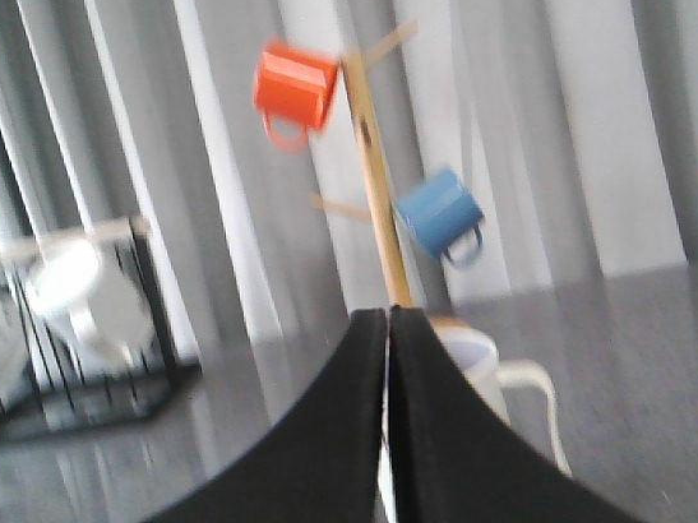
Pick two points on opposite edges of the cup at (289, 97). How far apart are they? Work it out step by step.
Actual size ≈ 7.3 cm
Edge pixels: (255, 86), (328, 111)
Size in the image = √((328 − 255)² + (111 − 86)²) = 77 px
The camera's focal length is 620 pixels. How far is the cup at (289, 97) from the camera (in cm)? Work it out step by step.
Distance from the camera = focal length × actual size / size in the image = 620 × 7.3 / 77 = 58.8 cm
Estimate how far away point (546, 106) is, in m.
0.74
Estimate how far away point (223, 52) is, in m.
0.78
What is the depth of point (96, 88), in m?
0.82
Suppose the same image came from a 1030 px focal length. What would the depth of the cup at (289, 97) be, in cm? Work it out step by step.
Distance from the camera = focal length × actual size / size in the image = 1030 × 7.3 / 77 = 97.6 cm
